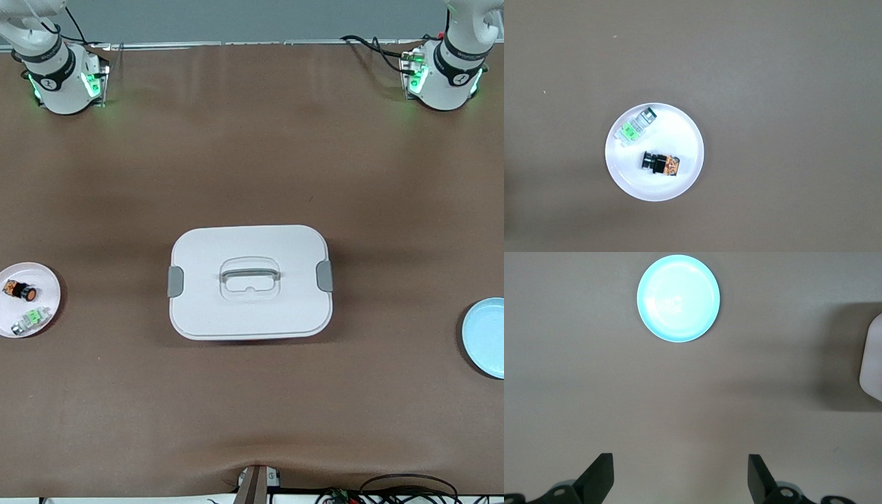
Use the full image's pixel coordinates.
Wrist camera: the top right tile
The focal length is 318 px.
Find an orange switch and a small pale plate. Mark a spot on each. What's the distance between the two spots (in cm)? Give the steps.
Orange switch: pixel (661, 164), depth: about 58.4 cm
Small pale plate: pixel (677, 130), depth: about 60.0 cm
Gap across the image: about 7.1 cm
Depth gap = 60.0 - 58.4 = 1.6 cm
Distance = sqrt(gap across the image^2 + depth gap^2) = sqrt(7.1^2 + 1.6^2) = 7.3 cm
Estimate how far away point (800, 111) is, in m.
0.596
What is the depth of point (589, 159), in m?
0.613
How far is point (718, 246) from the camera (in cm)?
63.6
